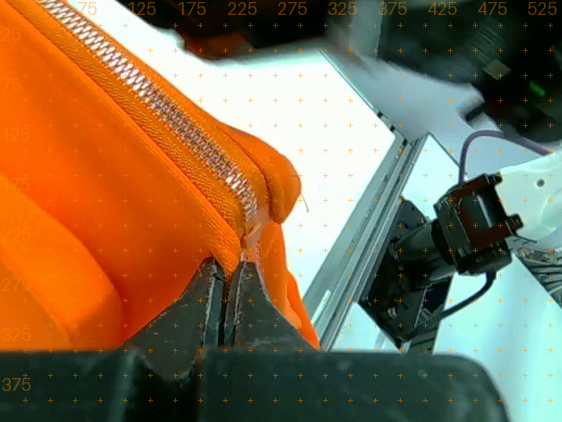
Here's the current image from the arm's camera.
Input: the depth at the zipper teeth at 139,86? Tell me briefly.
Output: 5.7 inches from the camera.
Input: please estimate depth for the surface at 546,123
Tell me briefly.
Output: About 9.0 inches from the camera.
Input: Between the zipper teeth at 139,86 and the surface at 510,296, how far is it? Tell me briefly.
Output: Around 27.8 inches.
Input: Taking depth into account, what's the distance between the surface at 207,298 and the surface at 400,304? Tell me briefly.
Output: approx 17.9 inches
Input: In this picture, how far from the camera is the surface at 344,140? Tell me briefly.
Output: 24.7 inches.
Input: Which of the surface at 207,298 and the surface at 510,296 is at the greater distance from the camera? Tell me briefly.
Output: The surface at 510,296 is the farther one.
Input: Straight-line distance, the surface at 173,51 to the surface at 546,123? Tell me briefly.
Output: Best guess: 14.8 inches.
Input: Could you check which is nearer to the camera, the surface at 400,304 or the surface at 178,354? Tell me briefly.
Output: It's the surface at 178,354.
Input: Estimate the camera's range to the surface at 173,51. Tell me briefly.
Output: Looks like 19.5 inches.
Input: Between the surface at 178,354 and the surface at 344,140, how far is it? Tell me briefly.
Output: Straight line: 22.5 inches.
